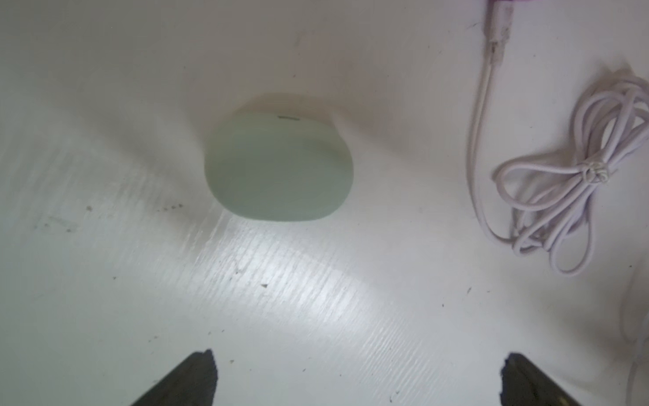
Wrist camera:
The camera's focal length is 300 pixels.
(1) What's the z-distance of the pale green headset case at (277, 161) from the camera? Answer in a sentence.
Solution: In this image, the depth of the pale green headset case at (277, 161) is roughly 11 centimetres.
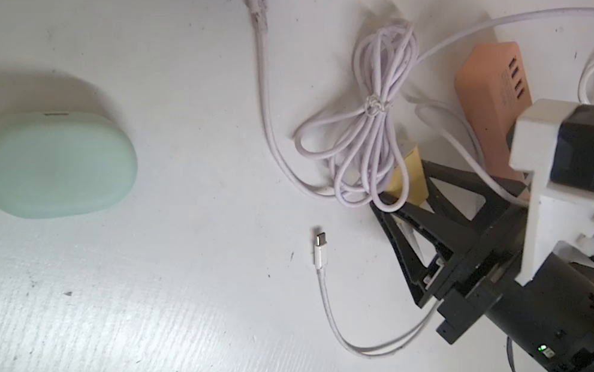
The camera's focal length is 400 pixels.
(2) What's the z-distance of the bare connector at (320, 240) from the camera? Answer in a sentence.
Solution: In this image, the depth of the bare connector at (320, 240) is roughly 28 centimetres.
